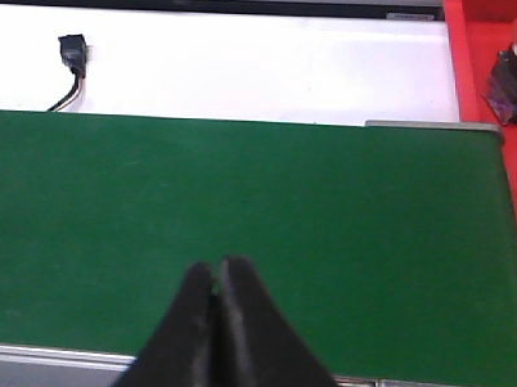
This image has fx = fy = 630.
Give the lateral move that would center the gripper on the small black connector at pixel 71,45. Report lengths in inches. Return JSON. Count right as positive.
Answer: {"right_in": -4.9}
After a 30 inches push forward along its pointing axis, is the end effector still shy of the small black connector at pixel 71,45? Return JSON.
Answer: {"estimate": false}
